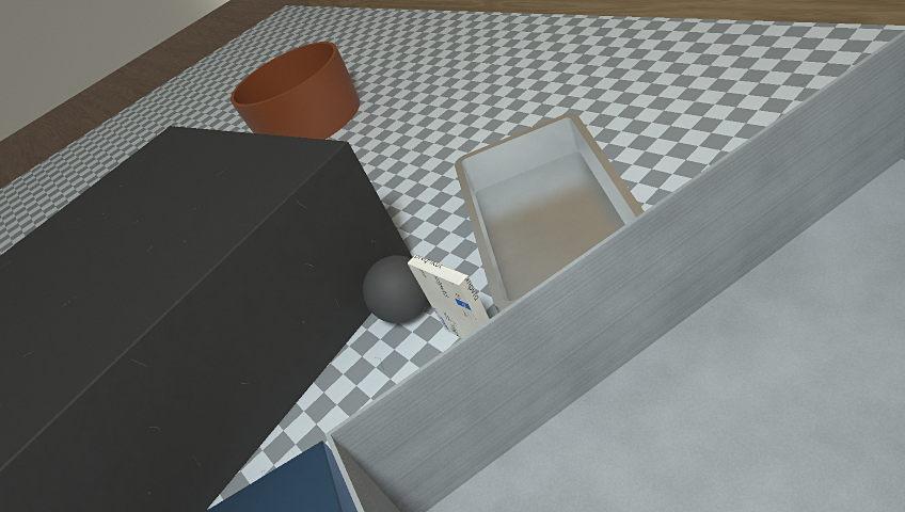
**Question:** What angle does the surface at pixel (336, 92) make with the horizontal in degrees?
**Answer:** About 87 degrees.

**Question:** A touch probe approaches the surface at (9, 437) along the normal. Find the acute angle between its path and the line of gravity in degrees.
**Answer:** About 0 degrees.

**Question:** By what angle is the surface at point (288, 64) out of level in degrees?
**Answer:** About 88 degrees.

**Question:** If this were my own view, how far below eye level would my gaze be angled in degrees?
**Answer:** About 38 degrees.

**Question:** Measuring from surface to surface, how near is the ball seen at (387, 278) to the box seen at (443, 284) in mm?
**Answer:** About 12 millimetres.

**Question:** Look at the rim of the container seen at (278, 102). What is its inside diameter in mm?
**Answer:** About 109 millimetres.

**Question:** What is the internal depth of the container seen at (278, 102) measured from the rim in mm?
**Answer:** About 56 millimetres.

